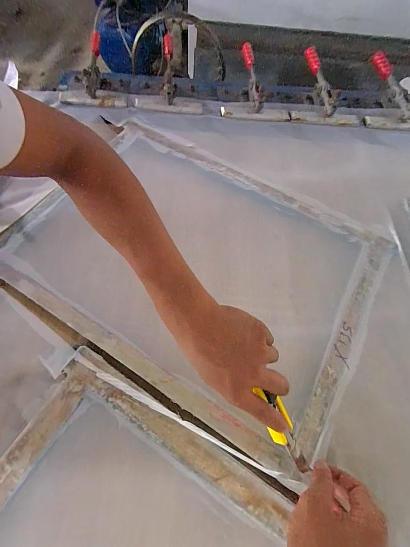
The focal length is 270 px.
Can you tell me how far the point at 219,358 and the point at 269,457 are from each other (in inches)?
6.58

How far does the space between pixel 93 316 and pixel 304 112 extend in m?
0.604

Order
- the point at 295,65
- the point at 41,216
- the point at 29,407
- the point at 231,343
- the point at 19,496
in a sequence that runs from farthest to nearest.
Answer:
1. the point at 295,65
2. the point at 41,216
3. the point at 29,407
4. the point at 19,496
5. the point at 231,343

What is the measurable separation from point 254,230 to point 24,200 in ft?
1.361

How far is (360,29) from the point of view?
1456 millimetres

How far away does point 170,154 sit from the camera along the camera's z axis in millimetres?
541

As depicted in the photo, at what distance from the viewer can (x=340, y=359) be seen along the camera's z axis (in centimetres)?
38.4

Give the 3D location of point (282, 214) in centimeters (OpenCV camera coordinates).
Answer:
(14.1, -10.8, 49.3)

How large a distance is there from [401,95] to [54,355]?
2.847 ft

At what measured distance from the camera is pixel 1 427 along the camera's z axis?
348 mm

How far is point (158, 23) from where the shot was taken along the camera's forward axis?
63.7 cm

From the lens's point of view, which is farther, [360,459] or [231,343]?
[360,459]

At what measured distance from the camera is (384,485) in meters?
0.332

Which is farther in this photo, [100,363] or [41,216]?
[41,216]

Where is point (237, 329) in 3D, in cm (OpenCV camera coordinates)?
(3.1, 5.5, 26.6)

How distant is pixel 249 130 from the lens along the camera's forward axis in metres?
0.595

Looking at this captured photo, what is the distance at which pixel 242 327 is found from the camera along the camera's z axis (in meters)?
0.268

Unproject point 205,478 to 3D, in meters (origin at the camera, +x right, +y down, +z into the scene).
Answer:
(0.000, 0.237, 0.318)

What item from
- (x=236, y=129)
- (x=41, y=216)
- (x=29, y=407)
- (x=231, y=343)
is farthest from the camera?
(x=236, y=129)

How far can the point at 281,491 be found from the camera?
315 mm

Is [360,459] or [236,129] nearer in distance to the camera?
[360,459]

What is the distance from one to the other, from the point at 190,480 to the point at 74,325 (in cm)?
24.9

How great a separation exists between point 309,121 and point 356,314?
44.4 centimetres
